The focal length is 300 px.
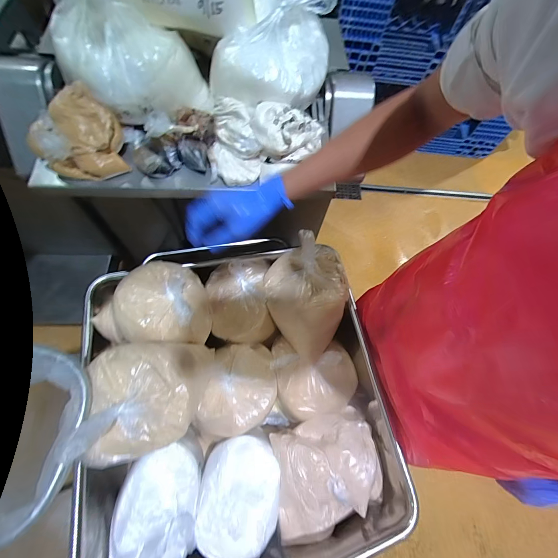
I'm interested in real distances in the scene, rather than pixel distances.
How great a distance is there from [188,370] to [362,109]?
0.74 meters

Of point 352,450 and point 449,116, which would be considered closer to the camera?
point 449,116

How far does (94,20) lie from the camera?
500 mm

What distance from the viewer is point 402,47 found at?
5.388ft

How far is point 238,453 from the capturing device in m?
0.70

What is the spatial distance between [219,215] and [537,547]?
5.920 feet

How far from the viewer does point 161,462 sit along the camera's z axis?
27.23 inches

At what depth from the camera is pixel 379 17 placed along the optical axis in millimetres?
1460

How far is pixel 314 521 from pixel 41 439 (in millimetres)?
692

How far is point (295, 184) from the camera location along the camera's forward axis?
1.440 feet

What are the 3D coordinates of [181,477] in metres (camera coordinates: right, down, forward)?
(-0.228, 0.462, 0.687)

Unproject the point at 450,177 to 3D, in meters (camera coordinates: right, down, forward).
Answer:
(1.268, -0.753, 2.182)

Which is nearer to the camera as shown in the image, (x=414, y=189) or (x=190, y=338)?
(x=190, y=338)

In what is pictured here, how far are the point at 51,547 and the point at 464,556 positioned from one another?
1423mm

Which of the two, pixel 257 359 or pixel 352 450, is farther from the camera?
pixel 257 359

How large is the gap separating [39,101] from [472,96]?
84.9 cm

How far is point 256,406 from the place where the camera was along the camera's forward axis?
0.74 metres

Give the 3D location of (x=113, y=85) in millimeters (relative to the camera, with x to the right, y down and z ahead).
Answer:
(-297, -348, 530)

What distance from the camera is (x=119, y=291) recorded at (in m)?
0.70

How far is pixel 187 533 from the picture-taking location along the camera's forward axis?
645 millimetres

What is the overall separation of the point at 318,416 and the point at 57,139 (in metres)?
0.81

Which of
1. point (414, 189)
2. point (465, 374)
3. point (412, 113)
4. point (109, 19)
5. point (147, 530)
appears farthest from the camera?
point (414, 189)

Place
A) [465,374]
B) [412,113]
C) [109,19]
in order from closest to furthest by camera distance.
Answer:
[465,374] → [412,113] → [109,19]
